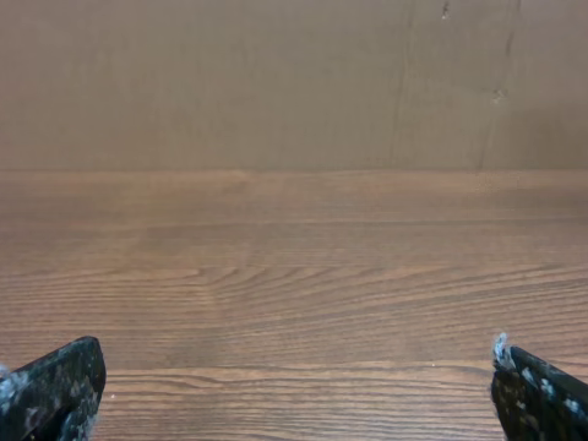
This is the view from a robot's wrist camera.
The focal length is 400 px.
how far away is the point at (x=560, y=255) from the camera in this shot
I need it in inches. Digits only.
16.4
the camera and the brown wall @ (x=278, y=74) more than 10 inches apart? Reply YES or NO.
YES
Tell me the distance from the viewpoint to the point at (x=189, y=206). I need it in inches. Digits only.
20.4
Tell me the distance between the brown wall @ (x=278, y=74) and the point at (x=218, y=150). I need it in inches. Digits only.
5.6
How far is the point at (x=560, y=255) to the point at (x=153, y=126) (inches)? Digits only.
21.6
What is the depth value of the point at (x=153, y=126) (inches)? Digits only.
23.1
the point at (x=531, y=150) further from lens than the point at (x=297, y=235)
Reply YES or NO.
YES
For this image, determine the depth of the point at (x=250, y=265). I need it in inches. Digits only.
16.1
